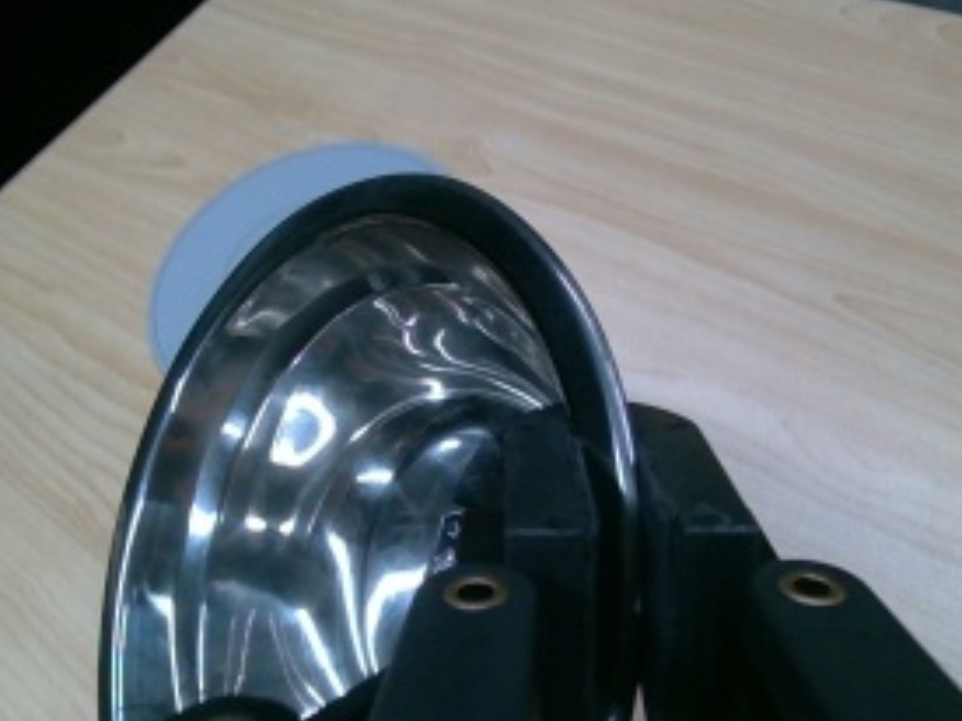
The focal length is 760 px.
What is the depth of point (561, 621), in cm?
7.8
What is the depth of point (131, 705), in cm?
16.4
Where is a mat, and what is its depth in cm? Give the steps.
Position in the image: (253, 204)
Opposite edges: (147, 312), (383, 143)
Size in pixels = sqrt((383 - 147)^2 + (312 - 143)^2) = 290 px
Physical size: about 14.5 cm
Distance from the camera = focal length * physical size / size in pixels = 760 * 14.5 / 290 = 38.0 cm
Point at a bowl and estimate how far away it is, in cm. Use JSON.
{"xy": [334, 502], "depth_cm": 17.1}
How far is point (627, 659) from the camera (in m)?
0.09
